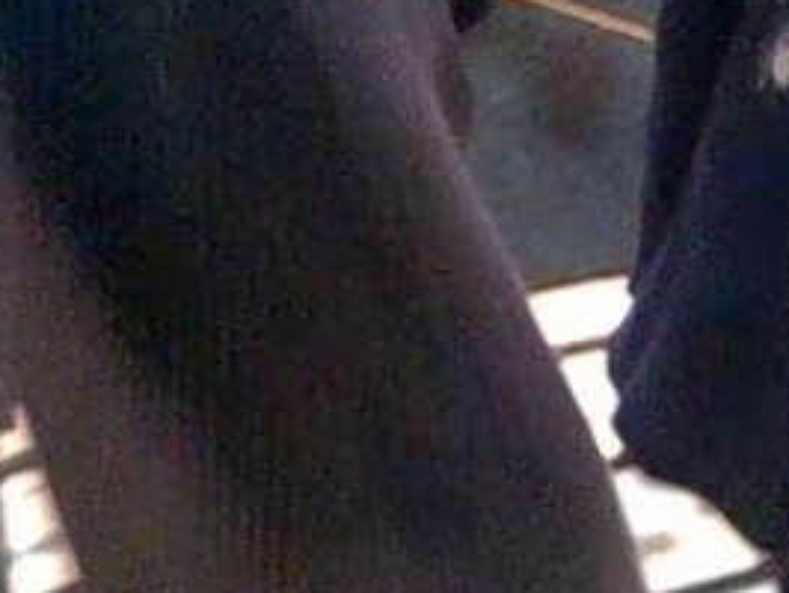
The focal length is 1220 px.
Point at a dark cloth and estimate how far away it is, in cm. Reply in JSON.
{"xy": [333, 487], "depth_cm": 8.2}
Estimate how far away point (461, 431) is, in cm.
8.6
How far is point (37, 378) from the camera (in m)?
0.076
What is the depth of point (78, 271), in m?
0.075
